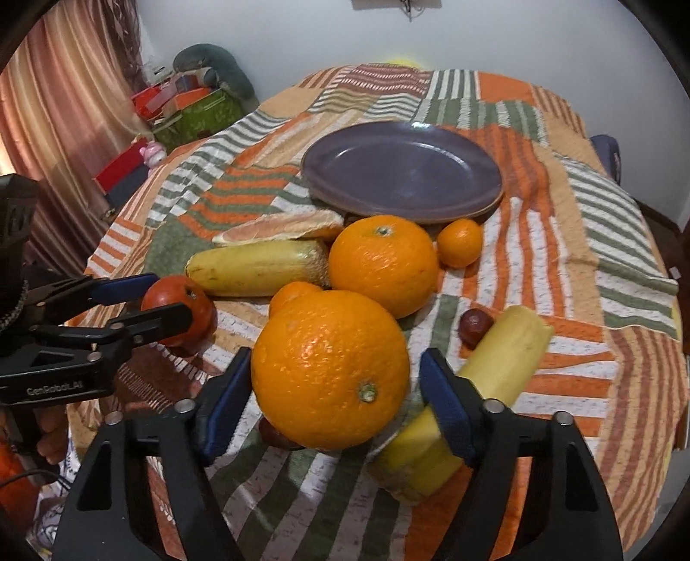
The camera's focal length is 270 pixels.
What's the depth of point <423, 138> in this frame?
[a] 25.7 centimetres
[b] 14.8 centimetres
[a] 25.7 centimetres

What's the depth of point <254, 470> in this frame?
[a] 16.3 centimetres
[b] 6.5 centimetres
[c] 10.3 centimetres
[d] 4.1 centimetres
[c] 10.3 centimetres

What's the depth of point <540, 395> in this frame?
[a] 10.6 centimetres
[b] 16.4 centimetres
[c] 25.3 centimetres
[a] 10.6 centimetres

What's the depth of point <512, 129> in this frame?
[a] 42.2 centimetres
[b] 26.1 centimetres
[b] 26.1 centimetres

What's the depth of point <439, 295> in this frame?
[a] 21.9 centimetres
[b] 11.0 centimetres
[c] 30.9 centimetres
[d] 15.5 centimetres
[d] 15.5 centimetres

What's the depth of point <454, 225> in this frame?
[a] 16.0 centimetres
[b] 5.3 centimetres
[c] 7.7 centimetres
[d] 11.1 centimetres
[a] 16.0 centimetres

